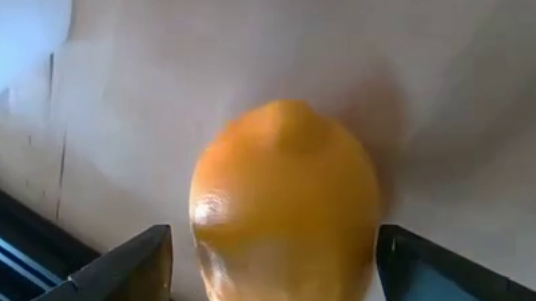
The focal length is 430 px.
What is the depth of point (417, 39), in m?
0.101
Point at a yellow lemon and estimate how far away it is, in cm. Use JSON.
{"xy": [284, 186], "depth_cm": 9.4}
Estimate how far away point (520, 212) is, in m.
0.111
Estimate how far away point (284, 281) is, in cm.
9.8
